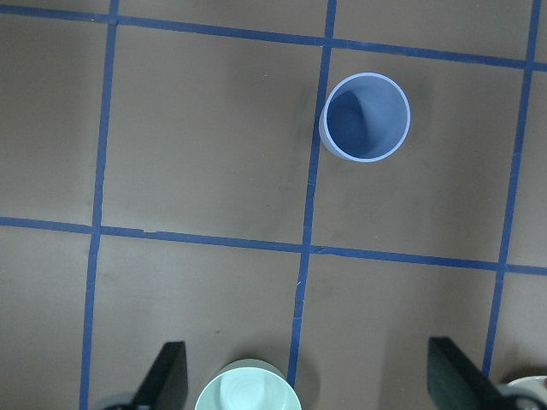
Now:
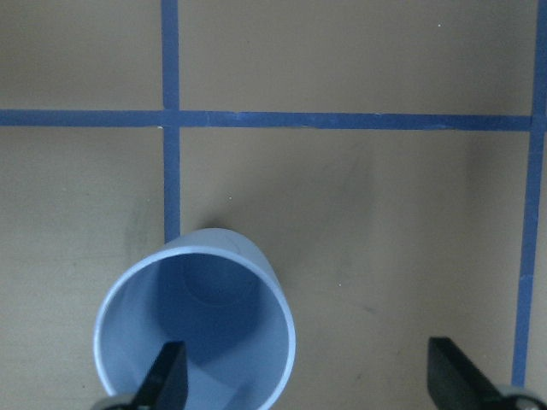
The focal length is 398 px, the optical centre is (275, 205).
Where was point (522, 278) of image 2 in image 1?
[515, 154]
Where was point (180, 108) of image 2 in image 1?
[333, 37]
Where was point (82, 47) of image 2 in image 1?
out of view
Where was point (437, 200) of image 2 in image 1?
[469, 102]
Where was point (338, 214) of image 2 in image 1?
[413, 105]
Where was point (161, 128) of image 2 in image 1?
[321, 47]
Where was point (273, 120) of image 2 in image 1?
[382, 49]
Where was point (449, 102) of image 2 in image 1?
[479, 47]
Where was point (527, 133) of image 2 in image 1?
[523, 69]
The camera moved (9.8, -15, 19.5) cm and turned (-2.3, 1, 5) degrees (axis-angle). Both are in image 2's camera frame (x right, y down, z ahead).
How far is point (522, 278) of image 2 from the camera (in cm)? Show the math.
Match in image 1: (515, 154)
Lens distortion: small
Without the rotation = (515, 154) rotated by (2.3, -1, -5) degrees = (501, 118)
Parallax in y = 118 - 278 = -160 px
Pixels from centre = 118 - 205 = -87 px
Depth = (focal length * move down - pixels from centre * move ahead) / parallax = (398 * (-15) - (-87) * 19.5) / (-160) = (-5970 - (-1696.5)) / (-160) = -4273.5 / (-160) = 26.7 cm
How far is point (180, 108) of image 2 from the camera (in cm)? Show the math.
Match in image 1: (333, 37)
Lens distortion: small
Without the rotation = (333, 37) rotated by (2.3, -1, -5) degrees = (311, 14)
Parallax in x = 311 - 180 = 131 px
Pixels from centre = 311 - 275 = 36 px
Depth = (focal length * move right - pixels from centre * move ahead) / parallax = (398 * 9.8 - 36 * 19.5) / 131 = (3900.4 - 702) / 131 = 3198.4 / 131 = 24.4 cm
